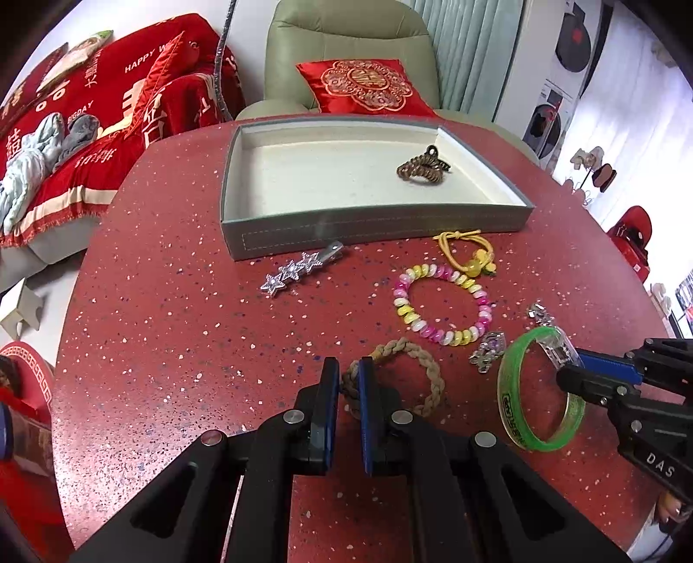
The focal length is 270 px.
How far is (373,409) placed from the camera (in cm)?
8.2

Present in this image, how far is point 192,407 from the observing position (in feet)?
0.399

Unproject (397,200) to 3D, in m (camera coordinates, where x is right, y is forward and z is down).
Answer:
(0.046, 0.240, -0.091)

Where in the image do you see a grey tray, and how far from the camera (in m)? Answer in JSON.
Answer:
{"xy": [373, 228], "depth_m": 0.193}

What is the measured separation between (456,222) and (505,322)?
94 millimetres

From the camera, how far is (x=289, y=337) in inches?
6.01

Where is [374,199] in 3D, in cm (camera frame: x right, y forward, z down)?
(2.3, 23.6, -9.0)

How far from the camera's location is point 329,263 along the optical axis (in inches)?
7.43

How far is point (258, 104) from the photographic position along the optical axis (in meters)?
0.594

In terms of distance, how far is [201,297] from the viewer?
0.530 feet

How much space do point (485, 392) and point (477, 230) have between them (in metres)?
0.153

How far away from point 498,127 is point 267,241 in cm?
101.7

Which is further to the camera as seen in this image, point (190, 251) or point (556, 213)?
point (556, 213)

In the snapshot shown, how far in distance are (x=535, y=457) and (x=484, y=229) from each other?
0.665ft

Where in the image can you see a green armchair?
(347,48)

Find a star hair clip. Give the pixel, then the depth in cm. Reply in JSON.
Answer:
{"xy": [299, 269], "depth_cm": 17.3}

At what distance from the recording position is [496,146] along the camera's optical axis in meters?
0.433

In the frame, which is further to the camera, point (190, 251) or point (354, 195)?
point (354, 195)

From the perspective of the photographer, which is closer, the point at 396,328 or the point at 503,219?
the point at 396,328

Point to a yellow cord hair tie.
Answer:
[470,256]

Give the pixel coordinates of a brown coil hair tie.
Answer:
(422,167)

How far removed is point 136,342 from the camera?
136 mm

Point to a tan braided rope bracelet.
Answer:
[430,367]
